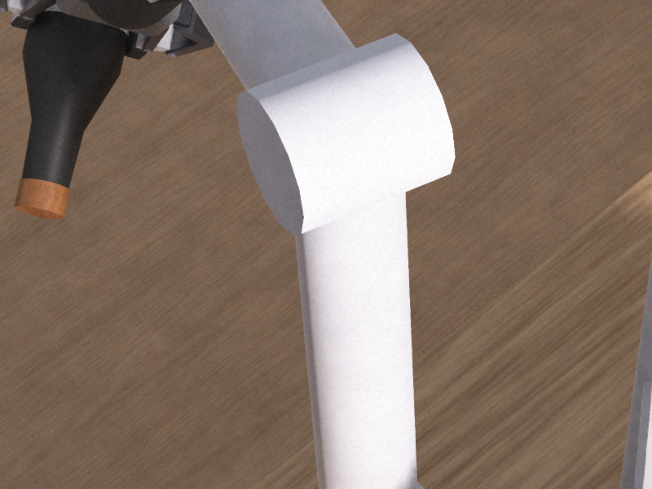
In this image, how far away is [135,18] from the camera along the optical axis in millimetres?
1232

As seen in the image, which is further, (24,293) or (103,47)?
(24,293)

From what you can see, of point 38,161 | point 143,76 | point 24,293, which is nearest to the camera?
point 38,161

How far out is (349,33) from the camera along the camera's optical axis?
2.574 metres

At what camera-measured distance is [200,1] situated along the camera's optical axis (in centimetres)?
105.8

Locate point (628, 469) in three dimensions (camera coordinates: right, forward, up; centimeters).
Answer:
(16.8, 127.4, -12.4)

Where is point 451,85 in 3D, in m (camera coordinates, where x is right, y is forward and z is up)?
(0.137, 2.520, 0.174)

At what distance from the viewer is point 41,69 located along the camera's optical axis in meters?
1.360

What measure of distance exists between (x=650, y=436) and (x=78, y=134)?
47.4 centimetres

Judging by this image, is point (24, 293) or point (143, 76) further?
point (143, 76)

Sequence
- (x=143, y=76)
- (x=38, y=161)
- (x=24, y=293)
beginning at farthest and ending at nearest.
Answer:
(x=143, y=76) > (x=24, y=293) > (x=38, y=161)

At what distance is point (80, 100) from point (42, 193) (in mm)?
60

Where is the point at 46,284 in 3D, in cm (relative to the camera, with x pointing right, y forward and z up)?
(-28.6, 235.8, -4.1)

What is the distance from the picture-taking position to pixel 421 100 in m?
0.950

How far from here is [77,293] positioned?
2.350m

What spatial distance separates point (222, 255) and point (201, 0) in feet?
4.358

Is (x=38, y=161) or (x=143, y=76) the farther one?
(x=143, y=76)

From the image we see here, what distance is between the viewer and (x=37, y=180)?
53.36 inches

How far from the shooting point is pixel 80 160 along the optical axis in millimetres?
2464

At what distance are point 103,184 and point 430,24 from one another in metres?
0.421

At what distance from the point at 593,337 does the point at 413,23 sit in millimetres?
1213

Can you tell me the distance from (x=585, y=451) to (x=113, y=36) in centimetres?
37.2

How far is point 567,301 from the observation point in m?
1.428
